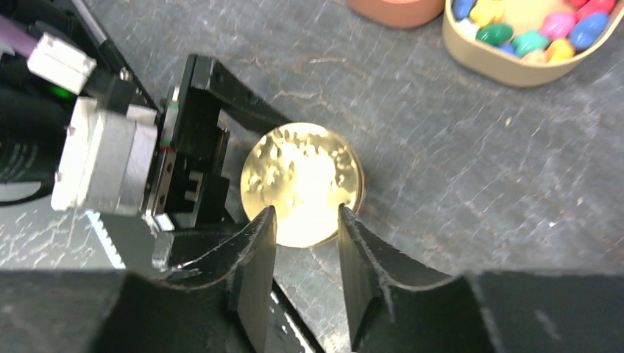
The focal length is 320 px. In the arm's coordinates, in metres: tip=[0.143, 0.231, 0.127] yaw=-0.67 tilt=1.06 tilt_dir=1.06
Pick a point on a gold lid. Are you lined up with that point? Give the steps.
Gold lid: at (302, 176)
Going straight down, the gripper lands at: (347, 219)
Offset right in the image ≈ -0.018 m
Offset up in the image ≈ 0.026 m
Image right, in the arm's axes = (cos(yaw), sin(yaw)) = (cos(-0.67), sin(-0.67)) = (0.784, -0.621)
Image up, in the arm's axes = (-sin(yaw), cos(yaw)) = (0.621, 0.784)
Move = offset right × image right + offset up × image up = -0.018 × (0.784, -0.621) + 0.026 × (0.621, 0.784) = (0.002, 0.032) m
Target = tip + move = (0.143, 0.231) + (0.002, 0.032) = (0.145, 0.263) m
Distance to move = √(0.002² + 0.032²) = 0.032 m
Lined up (within 0.02 m)? 0.032 ≥ 0.02, so no
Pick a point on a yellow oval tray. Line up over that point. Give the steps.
Yellow oval tray: at (480, 56)
Going straight down, the gripper lands at: (347, 219)
Offset right in the image ≈ 0.100 m
Offset up in the image ≈ 0.112 m
Image right, in the arm's axes = (cos(yaw), sin(yaw)) = (cos(-0.67), sin(-0.67)) = (0.784, -0.621)
Image up, in the arm's axes = (-sin(yaw), cos(yaw)) = (0.621, 0.784)
Move = offset right × image right + offset up × image up = 0.100 × (0.784, -0.621) + 0.112 × (0.621, 0.784) = (0.148, 0.026) m
Target = tip + move = (0.143, 0.231) + (0.148, 0.026) = (0.291, 0.257) m
Distance to move = √(0.148² + 0.026²) = 0.150 m
Lined up before the move (within 0.02 m)? 0.150 ≥ 0.02, so no
